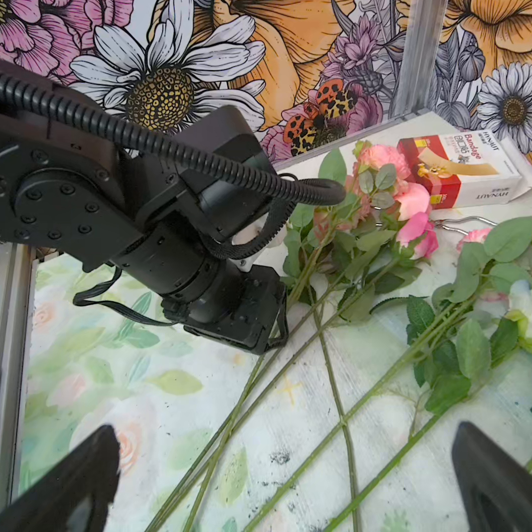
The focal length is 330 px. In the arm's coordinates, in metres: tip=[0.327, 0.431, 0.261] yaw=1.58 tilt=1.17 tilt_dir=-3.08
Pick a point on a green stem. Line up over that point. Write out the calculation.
Green stem: at (214, 462)
Spot straight below the gripper: (319, 512)
Offset right in the picture ~ -0.095 m
Offset up in the picture ~ 0.035 m
Picture right, in the arm's axes = (cos(yaw), sin(yaw)) = (cos(1.58), sin(1.58)) = (-0.009, 1.000)
Picture up, in the arm's axes = (-sin(yaw), cos(yaw)) = (-1.000, -0.009)
Move = offset right * picture right + offset up * picture up = -0.095 * (-0.009, 1.000) + 0.035 * (-1.000, -0.009) = (-0.034, -0.095) m
Target = tip + move = (0.327, 0.431) + (-0.034, -0.095) = (0.293, 0.336) m
Length of the move = sqrt((-0.034)**2 + (-0.095)**2) = 0.101 m
Lined up already (within 0.02 m)? 0.101 >= 0.02, so no
